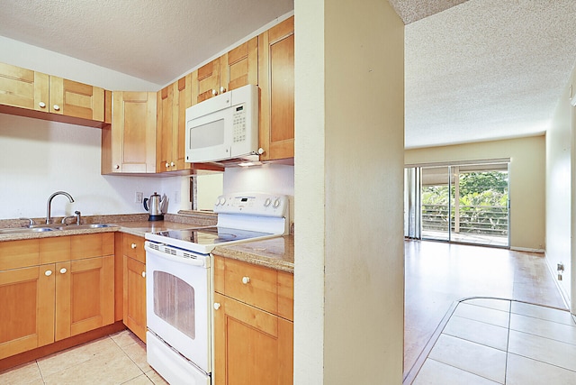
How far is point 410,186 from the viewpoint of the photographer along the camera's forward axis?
6902 millimetres

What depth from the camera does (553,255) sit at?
4.10m

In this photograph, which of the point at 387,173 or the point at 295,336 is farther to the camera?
the point at 387,173

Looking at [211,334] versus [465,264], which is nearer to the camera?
[211,334]

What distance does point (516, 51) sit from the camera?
2379mm

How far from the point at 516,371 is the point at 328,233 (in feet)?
6.47

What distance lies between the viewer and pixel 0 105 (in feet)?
6.55

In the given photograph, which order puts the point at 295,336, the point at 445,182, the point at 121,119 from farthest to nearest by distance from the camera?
1. the point at 445,182
2. the point at 121,119
3. the point at 295,336

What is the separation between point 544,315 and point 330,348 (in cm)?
295

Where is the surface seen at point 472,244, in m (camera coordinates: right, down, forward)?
(4.02, 1.13, 6.03)

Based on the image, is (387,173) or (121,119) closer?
(387,173)

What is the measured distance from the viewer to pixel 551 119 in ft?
14.1

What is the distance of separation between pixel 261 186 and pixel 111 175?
173 centimetres

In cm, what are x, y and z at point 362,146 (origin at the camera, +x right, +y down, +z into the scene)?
(29, -18, 107)

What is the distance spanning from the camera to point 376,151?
3.90ft

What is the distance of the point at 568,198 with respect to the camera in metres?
2.94

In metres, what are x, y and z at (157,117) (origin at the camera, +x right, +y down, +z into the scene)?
(-1.20, -0.69, 2.56)

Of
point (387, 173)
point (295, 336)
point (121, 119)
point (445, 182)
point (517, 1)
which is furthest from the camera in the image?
point (445, 182)

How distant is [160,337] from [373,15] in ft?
6.87

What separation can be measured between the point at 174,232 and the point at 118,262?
73 centimetres

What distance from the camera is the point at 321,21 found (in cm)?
86

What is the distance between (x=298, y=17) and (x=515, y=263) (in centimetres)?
542

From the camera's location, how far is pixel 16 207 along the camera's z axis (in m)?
2.29
